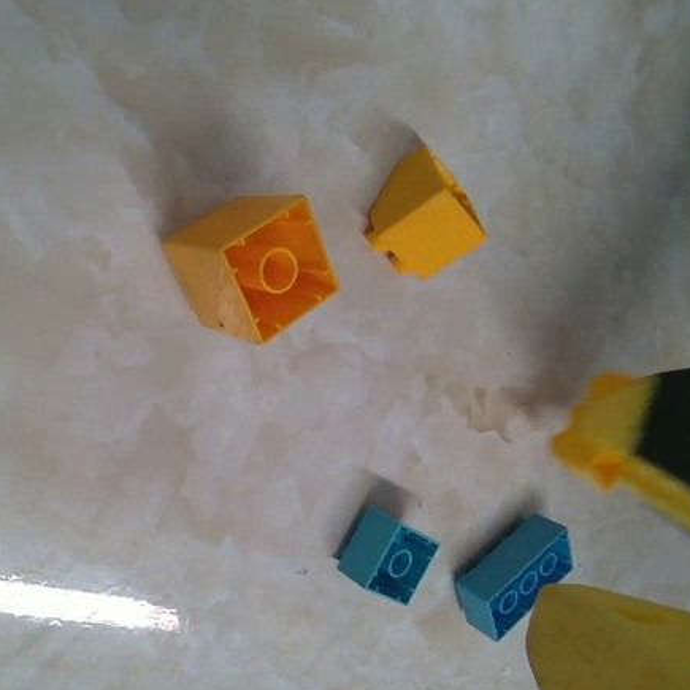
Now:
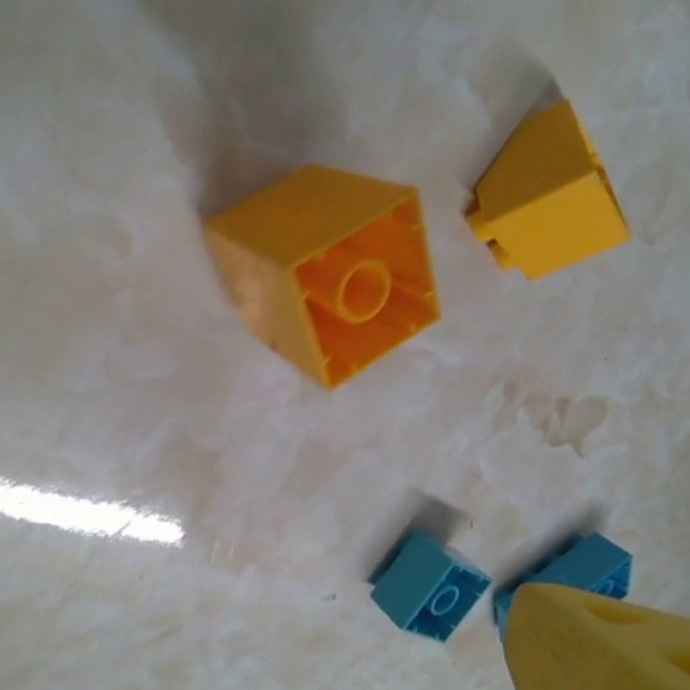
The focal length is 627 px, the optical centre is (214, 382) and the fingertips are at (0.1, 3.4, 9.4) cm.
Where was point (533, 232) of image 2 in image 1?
[414, 240]
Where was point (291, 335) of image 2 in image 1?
[230, 308]
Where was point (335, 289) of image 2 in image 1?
[256, 268]
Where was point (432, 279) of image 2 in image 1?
[327, 261]
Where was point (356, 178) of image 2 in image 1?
[266, 197]
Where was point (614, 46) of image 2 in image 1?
[458, 109]
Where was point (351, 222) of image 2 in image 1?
[261, 218]
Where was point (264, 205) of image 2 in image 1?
[203, 223]
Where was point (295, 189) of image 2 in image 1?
[225, 210]
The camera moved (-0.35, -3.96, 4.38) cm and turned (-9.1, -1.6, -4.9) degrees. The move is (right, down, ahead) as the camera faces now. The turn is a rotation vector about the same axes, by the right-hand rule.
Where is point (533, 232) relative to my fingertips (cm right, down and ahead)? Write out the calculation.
Same point in image 1: (414, 240)
Lens distortion: small
Without the rotation = (414, 240) rotated by (9.1, 1.6, 4.9) degrees = (460, 148)
Parallax in y = 148 − 232 = -84 px
Pixels from centre = 148 − 382 = -234 px
Depth = (focal length × move down − pixels from centre × move ahead) ÷ parallax = (627 × (-3.96) − (-234) × 4.38) ÷ (-84) = (-2482.92 − (-1024.92)) ÷ (-84) = -1458 ÷ (-84) = 17.4 cm
Right of the camera ≈ 9.0 cm
Down from the camera ≈ -4.2 cm
Offset = (right, down, depth) − fingertips = (9.0, -4.2, 17.4) − (0.1, 3.4, 9.4) = (8.9, -7.6, 8.0) cm
Would the fingertips close on that exact spot? no
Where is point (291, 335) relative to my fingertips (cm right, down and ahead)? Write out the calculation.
Same point in image 1: (230, 308)
Lens distortion: small
Without the rotation = (230, 308) rotated by (9.1, 1.6, 4.9) degrees = (259, 207)
Parallax in y = 207 − 335 = -128 px
Pixels from centre = 207 − 382 = -175 px
Depth = (focal length × move down − pixels from centre × move ahead) ÷ parallax = (627 × (-3.96) − (-175) × 4.38) ÷ (-128) = (-2482.92 − (-766.5)) ÷ (-128) = -1716.42 ÷ (-128) = 13.4 cm
Right of the camera = (x − centre x) × depth ÷ focal length = (291 − 214) × 13.4 ÷ 627 = 1.6 cm
Down from the camera = (y − centre y) × depth ÷ focal length = (335 − 382) × 13.4 ÷ 627 = -1.0 cm
Offset = (right, down, depth) − fingertips = (1.6, -1.0, 13.4) − (0.1, 3.4, 9.4) = (1.5, -4.4, 4.0) cm
Would the fingertips close on that exact spot? no
